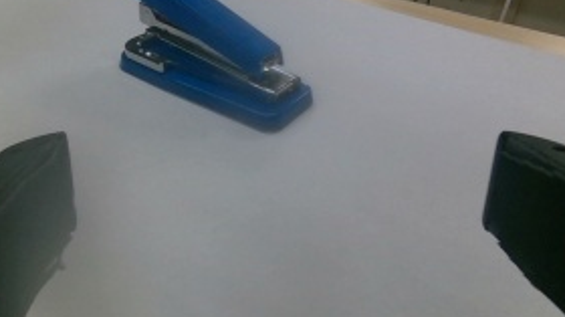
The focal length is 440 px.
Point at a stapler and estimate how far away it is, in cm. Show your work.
Pixel: (202, 55)
Edge pixels: (197, 101), (233, 13)
Apparent span = sqrt((233 - 197)^2 + (101 - 13)^2) = 95 px
True span ≈ 5.7 cm
Distance = focal length * true span / apparent span = 440 * 5.7 / 95 = 26.4 cm
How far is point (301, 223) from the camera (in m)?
0.19
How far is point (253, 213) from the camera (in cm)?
19.8
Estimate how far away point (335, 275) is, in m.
0.17
